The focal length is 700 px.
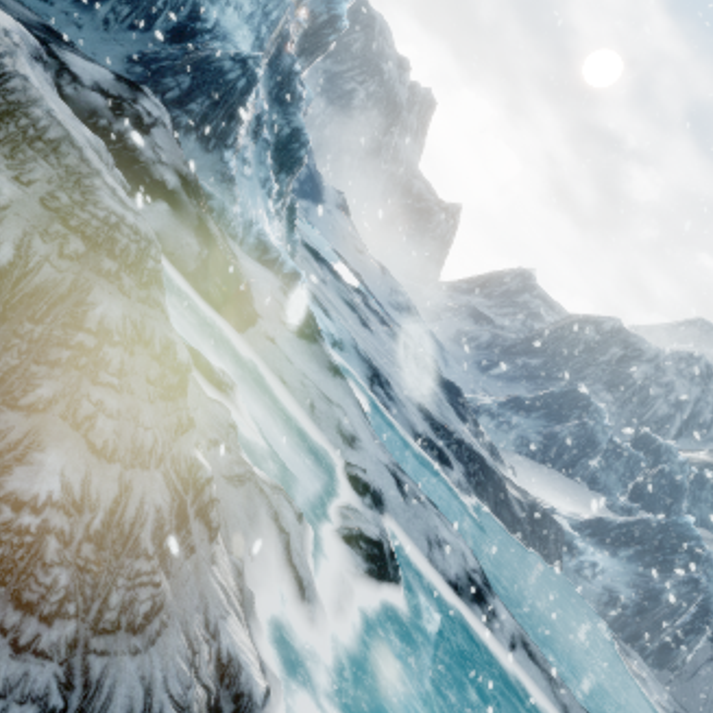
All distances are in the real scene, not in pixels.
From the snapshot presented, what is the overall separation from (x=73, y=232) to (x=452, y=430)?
22.4 m

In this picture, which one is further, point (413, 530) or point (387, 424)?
point (387, 424)

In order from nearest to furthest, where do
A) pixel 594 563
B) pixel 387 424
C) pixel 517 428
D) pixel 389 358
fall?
pixel 387 424 → pixel 389 358 → pixel 594 563 → pixel 517 428

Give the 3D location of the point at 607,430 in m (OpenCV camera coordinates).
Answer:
(16.58, 4.57, 48.23)

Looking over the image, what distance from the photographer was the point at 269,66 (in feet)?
62.9

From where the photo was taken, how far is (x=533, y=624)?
1776 cm

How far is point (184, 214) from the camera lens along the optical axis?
10.9m

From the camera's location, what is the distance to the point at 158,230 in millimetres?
10272

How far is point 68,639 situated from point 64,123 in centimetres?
292

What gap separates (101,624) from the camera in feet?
11.1

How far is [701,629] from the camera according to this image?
33.5m

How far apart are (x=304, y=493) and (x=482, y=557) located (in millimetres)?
9990

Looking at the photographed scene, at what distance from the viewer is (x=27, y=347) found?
3434 mm

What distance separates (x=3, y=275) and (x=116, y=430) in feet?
3.27

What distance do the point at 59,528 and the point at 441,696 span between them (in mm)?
6737

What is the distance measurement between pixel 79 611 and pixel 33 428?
0.85 metres

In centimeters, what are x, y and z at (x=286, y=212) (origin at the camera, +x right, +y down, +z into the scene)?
(-226, -469, 2182)

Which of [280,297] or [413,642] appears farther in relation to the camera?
[280,297]

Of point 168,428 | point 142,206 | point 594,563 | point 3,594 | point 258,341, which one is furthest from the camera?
point 594,563

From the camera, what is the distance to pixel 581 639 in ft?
77.3

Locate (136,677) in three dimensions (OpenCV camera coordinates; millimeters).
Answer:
(-1054, 1490, 3500)

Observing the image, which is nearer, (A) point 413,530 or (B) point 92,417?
(B) point 92,417

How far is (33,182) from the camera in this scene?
12.3ft
